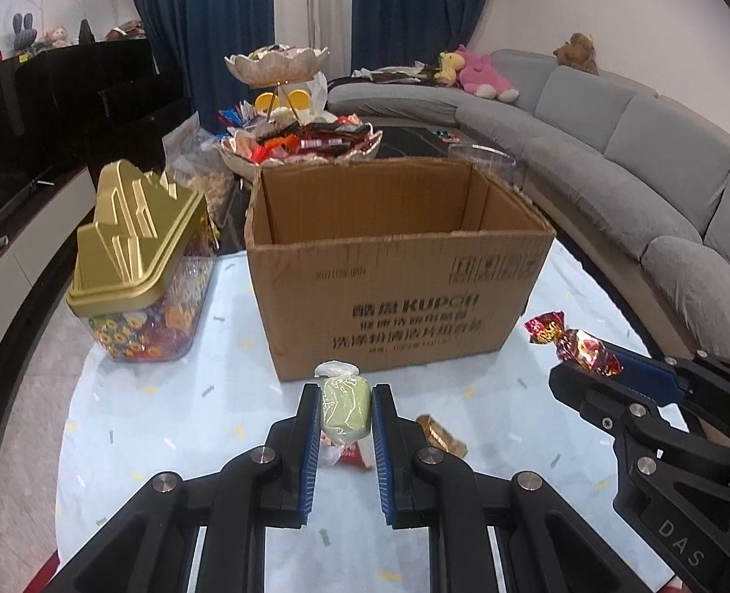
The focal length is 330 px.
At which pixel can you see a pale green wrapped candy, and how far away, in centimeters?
(345, 410), 11.3 centimeters

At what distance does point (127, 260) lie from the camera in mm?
236

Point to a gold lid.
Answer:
(143, 264)

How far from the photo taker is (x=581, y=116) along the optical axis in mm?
1352

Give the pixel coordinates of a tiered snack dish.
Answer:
(292, 106)

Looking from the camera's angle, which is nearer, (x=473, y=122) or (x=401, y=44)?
(x=473, y=122)

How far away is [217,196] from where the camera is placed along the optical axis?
545mm

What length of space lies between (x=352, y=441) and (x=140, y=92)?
2155 millimetres

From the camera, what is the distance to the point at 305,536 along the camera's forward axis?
0.191m

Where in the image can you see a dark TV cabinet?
[21,127]

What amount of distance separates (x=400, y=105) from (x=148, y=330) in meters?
1.856

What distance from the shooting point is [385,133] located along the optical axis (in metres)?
0.935

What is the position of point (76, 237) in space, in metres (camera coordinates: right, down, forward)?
(-1.299, -0.292, 1.025)

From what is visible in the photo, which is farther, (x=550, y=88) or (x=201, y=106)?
(x=201, y=106)

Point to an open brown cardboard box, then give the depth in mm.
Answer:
(403, 280), 228 mm

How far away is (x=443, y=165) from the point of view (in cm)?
32.5

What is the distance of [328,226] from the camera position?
1.149 ft

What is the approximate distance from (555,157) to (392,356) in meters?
1.151

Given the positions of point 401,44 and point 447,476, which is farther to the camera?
point 401,44

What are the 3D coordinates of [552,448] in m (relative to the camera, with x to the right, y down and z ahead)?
(0.178, 0.139, 0.244)

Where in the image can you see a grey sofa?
[641, 164]

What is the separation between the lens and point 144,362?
293mm

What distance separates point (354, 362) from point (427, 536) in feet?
0.538
